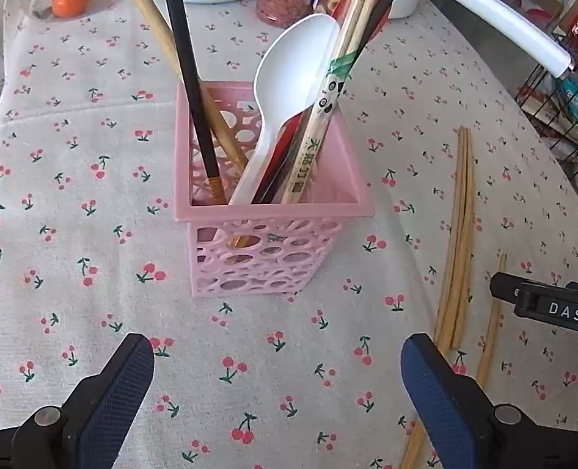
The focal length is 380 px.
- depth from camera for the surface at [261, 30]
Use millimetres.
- I'd estimate 358 millimetres.
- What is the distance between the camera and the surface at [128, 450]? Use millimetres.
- Maybe 165 millimetres.
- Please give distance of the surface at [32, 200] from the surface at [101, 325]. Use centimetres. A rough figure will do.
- approx 11 centimetres
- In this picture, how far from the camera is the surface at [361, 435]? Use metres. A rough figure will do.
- That's 0.20 metres.
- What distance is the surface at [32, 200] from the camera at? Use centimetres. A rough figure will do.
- 22 centimetres.
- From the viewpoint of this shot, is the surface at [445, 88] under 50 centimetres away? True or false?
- True
